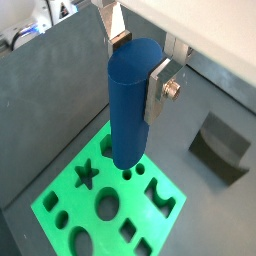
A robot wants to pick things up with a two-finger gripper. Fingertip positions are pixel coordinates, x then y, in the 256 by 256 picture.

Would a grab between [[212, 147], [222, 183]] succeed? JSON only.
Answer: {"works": true}

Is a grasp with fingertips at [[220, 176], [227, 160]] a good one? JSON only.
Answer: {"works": true}

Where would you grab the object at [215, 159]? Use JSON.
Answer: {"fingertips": [[227, 157], [232, 189]]}

